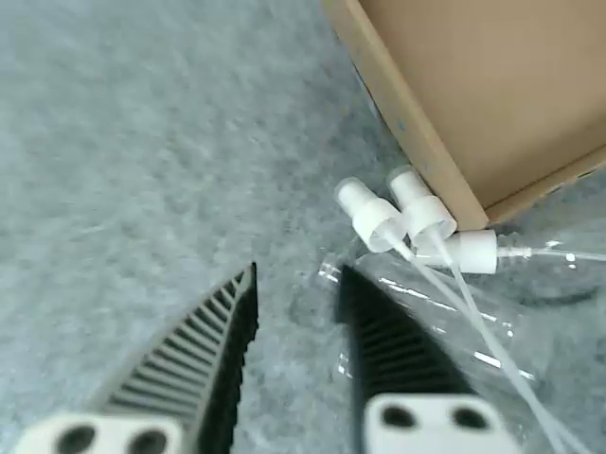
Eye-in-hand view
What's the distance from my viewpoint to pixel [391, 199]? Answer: 9.0 in from the camera.
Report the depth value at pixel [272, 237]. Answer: It's 9.1 in away.
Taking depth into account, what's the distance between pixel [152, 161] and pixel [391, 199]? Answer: Roughly 5.2 in in a straight line.
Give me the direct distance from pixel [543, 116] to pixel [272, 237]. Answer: Close to 6.2 in.
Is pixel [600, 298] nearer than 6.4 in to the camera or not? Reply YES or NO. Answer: NO
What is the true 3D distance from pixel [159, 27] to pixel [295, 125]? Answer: Estimated: 3.8 in.
